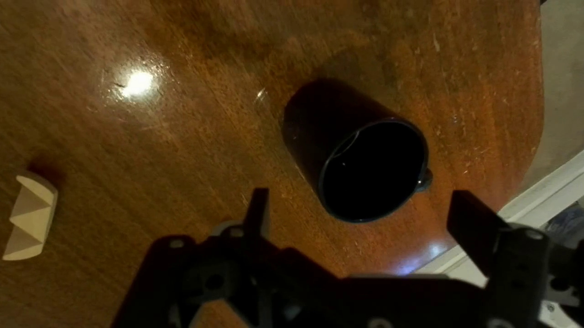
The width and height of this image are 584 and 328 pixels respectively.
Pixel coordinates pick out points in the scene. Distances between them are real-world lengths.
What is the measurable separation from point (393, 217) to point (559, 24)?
4.607 ft

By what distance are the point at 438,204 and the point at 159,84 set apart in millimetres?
333

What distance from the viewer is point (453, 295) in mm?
89

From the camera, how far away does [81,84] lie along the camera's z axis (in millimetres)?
230

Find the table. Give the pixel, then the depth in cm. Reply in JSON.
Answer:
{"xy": [159, 181], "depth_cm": 28.1}

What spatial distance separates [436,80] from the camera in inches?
12.58

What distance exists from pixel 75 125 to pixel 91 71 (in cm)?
4.2

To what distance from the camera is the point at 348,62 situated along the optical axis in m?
0.283

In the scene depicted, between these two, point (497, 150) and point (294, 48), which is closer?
point (294, 48)

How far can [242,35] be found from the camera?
24.7 cm

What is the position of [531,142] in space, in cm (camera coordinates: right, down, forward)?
(28.6, -2.8, 40.4)

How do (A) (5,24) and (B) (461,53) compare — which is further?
(B) (461,53)

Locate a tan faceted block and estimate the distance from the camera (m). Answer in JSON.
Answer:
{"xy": [31, 216], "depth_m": 0.239}

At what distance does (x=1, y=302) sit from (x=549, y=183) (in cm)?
214.1

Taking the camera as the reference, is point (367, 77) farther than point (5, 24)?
Yes

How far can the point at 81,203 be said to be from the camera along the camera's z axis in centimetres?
26.9

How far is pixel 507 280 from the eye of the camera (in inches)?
3.37

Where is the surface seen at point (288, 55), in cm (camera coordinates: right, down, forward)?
(-0.5, -8.7, 26.5)

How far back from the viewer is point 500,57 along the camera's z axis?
330 millimetres
